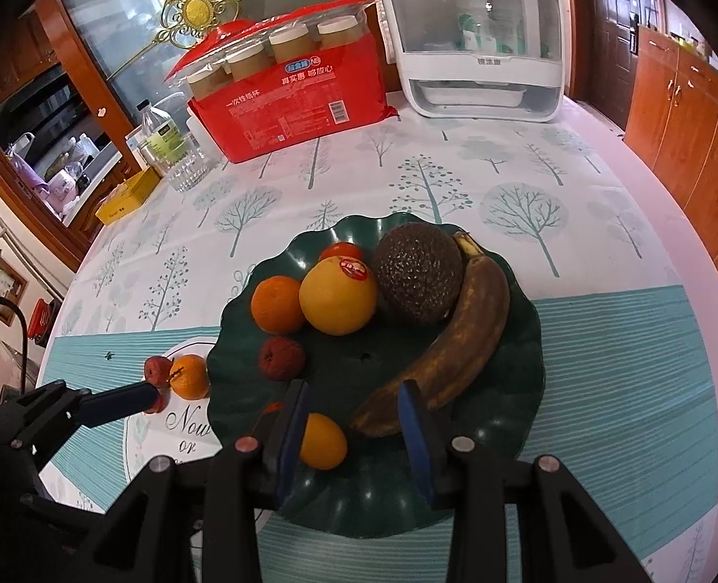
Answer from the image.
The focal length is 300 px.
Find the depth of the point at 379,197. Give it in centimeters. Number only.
30.8
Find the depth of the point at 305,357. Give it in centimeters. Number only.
20.2
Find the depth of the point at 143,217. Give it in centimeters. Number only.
46.6
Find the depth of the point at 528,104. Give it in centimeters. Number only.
33.6
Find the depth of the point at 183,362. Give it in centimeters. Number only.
20.8
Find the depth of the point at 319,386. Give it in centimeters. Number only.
20.0
